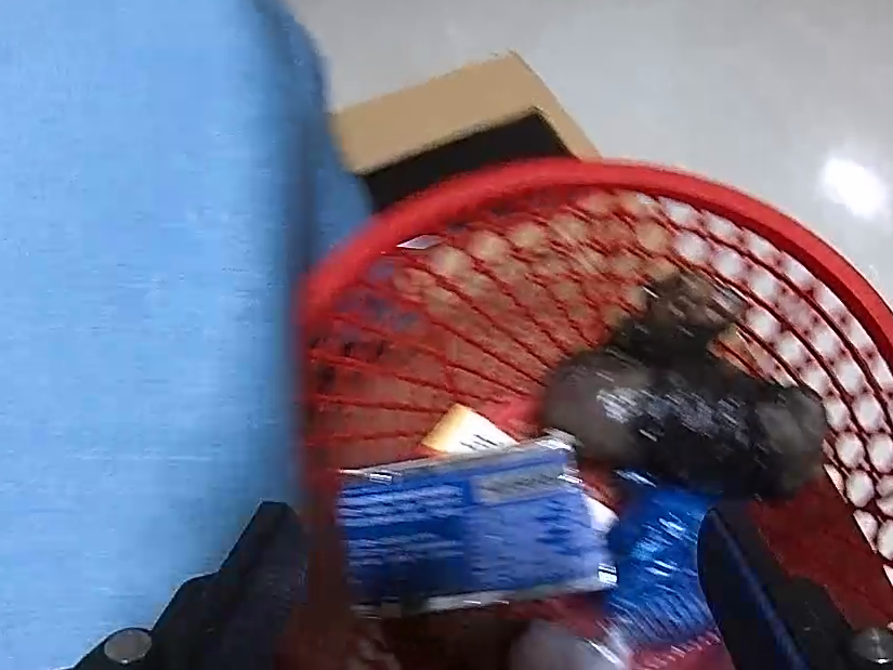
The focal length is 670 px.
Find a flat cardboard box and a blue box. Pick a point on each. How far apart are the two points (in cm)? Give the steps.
Flat cardboard box: at (456, 113), depth ≈ 44.2 cm
Blue box: at (467, 535), depth ≈ 23.1 cm
Difference across the image ≈ 22.7 cm
Depth difference = 44.2 − 23.1 = 21.1 cm
Distance = √(difference across the image² + depth difference²) = √(22.7² + 21.1²) = 31.0 cm
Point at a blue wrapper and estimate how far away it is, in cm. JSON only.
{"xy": [661, 562], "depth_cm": 24.8}
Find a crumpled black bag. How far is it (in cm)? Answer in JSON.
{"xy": [683, 410], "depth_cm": 25.8}
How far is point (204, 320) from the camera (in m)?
0.168
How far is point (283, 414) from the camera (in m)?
0.166
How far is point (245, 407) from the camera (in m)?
0.159
